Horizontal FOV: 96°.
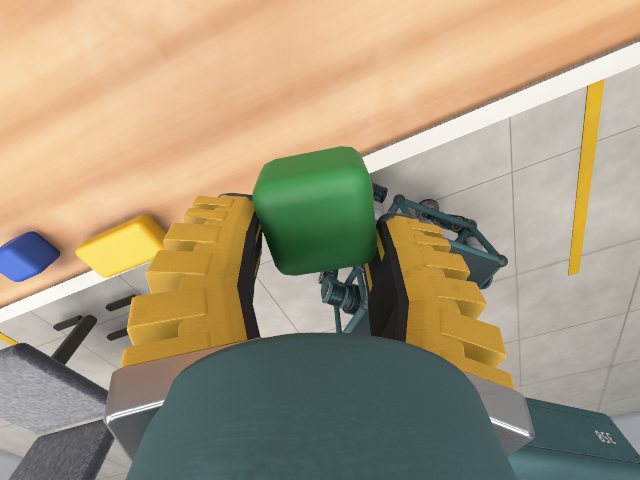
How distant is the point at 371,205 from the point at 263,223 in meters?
0.04

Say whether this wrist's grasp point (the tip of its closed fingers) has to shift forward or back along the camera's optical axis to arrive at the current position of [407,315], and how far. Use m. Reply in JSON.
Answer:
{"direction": "back", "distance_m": 0.041}

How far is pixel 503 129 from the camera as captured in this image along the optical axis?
1.05 metres

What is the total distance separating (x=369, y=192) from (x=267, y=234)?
0.132 ft

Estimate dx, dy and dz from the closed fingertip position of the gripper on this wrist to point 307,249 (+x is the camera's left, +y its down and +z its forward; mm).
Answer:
(4, 0, -9)

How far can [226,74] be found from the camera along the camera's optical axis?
0.26 meters

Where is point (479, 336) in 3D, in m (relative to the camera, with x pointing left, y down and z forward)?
(-0.040, 0.024, 0.072)

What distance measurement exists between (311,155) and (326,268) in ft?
0.15

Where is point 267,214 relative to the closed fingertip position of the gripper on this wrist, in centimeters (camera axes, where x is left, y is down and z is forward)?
(1.7, -1.3, -1.7)

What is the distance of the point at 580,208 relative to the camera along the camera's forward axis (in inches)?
49.27

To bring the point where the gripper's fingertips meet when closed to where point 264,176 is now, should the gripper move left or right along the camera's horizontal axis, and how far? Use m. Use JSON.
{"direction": "left", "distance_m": 0.019}

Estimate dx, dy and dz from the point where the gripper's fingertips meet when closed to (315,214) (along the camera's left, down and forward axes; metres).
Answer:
(0.000, -0.013, -0.018)

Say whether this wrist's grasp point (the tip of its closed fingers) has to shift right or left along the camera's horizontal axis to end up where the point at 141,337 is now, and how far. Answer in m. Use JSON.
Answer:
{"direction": "left", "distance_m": 0.037}

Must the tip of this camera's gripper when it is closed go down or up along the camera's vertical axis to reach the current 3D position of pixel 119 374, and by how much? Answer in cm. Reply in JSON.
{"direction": "down", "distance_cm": 2.0}

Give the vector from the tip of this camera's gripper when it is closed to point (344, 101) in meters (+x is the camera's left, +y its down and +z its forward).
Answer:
(-0.025, -0.137, 0.158)

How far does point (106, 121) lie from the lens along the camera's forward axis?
0.28 metres

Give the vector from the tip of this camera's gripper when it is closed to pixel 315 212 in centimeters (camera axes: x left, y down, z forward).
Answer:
(0.0, -1.4, -1.8)

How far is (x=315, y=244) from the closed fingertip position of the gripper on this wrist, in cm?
1.0

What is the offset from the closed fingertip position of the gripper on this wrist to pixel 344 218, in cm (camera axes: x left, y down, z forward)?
(-1.0, -1.2, -1.6)

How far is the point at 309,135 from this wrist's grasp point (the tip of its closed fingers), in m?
0.21
